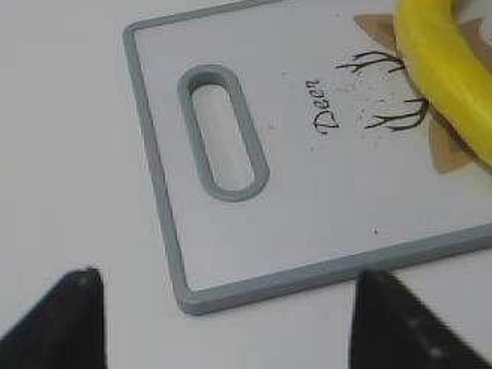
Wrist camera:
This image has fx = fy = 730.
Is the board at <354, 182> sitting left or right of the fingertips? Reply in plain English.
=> To reach the board at <354, 182>, the hand has to go right.
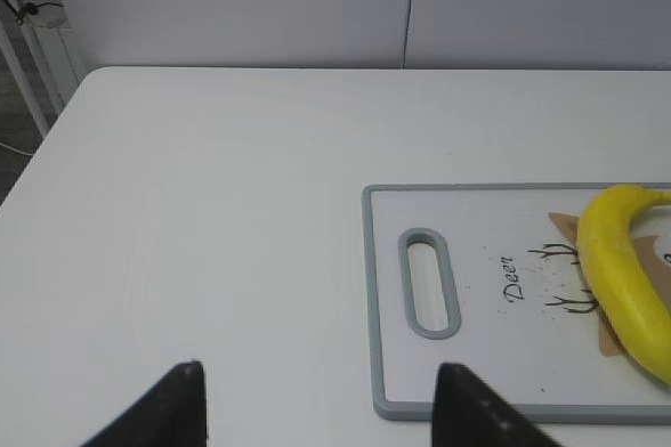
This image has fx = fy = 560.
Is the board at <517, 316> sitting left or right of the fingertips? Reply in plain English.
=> To reach the board at <517, 316>, the hand has to go right.
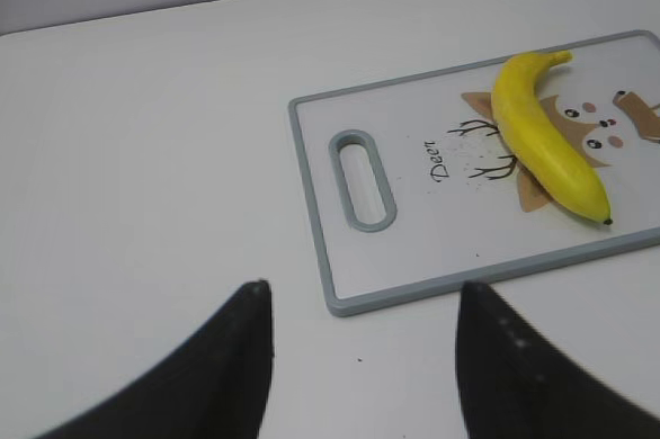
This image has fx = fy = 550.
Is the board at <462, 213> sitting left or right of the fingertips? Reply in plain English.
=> To reach the board at <462, 213>, the hand has to go right.
